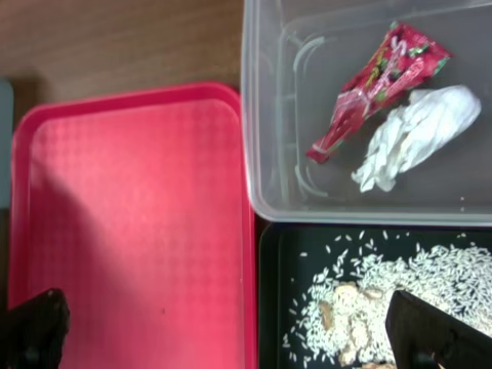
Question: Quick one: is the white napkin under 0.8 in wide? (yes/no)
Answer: no

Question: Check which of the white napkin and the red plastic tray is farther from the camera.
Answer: the red plastic tray

